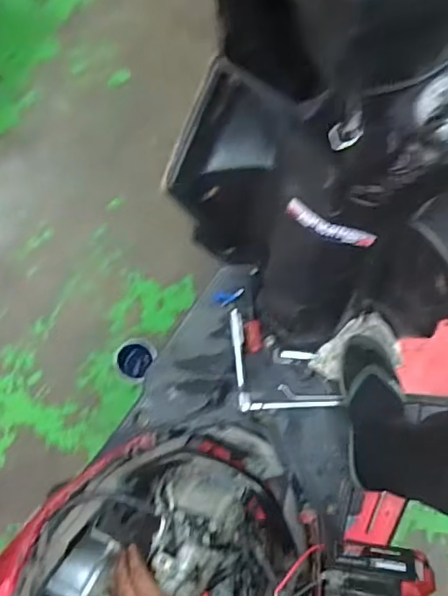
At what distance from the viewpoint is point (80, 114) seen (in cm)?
164.3

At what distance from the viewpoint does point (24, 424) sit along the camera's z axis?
1357mm

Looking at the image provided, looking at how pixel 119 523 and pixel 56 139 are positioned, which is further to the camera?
pixel 56 139

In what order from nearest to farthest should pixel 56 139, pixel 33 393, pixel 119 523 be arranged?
1. pixel 119 523
2. pixel 33 393
3. pixel 56 139

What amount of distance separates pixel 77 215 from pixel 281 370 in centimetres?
95.1

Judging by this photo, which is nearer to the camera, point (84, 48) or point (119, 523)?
point (119, 523)

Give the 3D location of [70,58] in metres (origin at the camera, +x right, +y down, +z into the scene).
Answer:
(-0.460, -0.702, 1.676)

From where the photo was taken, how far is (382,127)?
18.85 inches

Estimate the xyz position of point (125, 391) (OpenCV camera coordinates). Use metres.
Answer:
(-0.265, 0.261, 1.371)

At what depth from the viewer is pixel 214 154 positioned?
0.661 m

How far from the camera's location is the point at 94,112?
1.665 metres

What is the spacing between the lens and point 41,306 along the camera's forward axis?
1.535 meters

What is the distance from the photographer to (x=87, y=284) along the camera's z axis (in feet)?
4.592

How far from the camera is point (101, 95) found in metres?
1.679

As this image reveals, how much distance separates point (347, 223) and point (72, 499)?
0.499 m

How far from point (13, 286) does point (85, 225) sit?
27.8 cm

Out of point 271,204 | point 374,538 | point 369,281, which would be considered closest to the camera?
point 271,204

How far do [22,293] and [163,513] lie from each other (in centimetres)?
102.5

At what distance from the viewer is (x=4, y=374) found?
1409 mm

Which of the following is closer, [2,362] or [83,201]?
[2,362]

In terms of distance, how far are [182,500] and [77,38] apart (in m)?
1.518

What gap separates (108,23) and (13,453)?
1.342 meters

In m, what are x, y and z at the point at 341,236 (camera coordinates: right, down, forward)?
(0.148, -0.073, 0.657)
